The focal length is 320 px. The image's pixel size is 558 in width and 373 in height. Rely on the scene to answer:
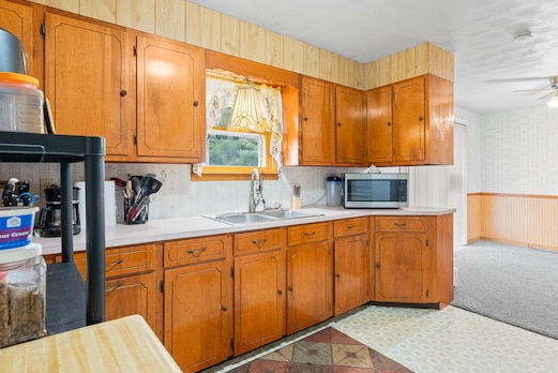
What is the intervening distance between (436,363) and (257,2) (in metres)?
2.76

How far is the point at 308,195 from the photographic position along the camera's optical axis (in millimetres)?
3344

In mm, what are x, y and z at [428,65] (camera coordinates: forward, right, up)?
(2764, 1374, 1104)

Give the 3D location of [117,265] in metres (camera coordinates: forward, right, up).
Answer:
(1.72, -0.84, -0.41)

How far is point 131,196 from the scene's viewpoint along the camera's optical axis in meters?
2.14

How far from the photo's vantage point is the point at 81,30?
184 centimetres

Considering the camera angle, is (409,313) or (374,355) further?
(409,313)

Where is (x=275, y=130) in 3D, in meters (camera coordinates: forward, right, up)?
(2.98, -0.02, 0.54)

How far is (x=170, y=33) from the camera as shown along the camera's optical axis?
2.16 m

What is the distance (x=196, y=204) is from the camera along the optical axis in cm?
261

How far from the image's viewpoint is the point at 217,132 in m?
2.77

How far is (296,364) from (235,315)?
509mm

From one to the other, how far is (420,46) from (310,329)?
2.68 m

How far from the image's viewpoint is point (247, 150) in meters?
2.96

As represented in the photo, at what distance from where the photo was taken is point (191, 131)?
224 cm

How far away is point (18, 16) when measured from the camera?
1.68 meters

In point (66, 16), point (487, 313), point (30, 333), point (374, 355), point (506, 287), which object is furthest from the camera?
point (506, 287)

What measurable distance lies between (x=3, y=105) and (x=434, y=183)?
16.1 feet

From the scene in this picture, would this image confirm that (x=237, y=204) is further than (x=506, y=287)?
No

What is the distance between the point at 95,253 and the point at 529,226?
21.5ft

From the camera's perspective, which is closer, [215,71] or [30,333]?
[30,333]

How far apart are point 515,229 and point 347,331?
463 cm

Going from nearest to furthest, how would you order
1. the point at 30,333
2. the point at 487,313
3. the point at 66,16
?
the point at 30,333, the point at 66,16, the point at 487,313
